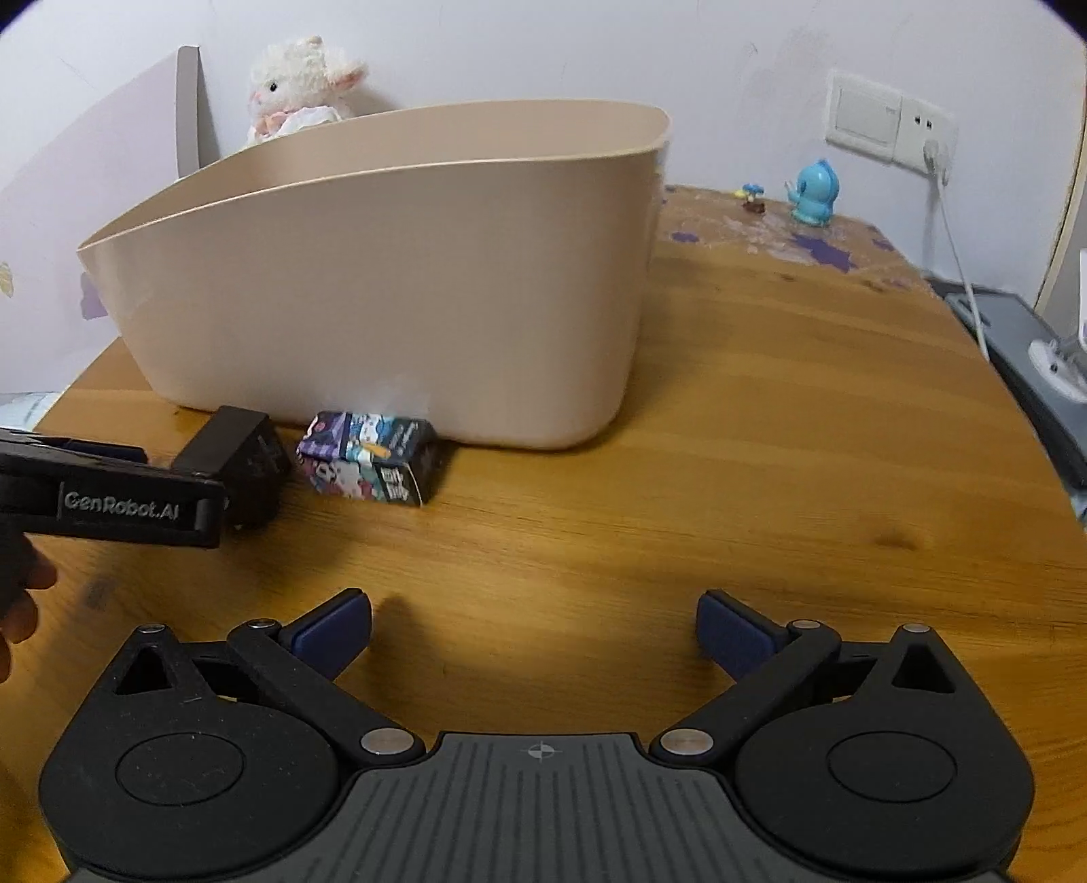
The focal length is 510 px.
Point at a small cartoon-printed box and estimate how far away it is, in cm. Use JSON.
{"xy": [382, 458], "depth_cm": 18.1}
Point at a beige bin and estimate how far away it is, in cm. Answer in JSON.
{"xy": [447, 265], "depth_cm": 13.9}
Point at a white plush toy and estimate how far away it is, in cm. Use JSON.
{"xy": [299, 84], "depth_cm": 36.9}
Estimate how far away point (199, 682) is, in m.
0.061
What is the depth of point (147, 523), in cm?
11.7
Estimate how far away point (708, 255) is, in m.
0.354
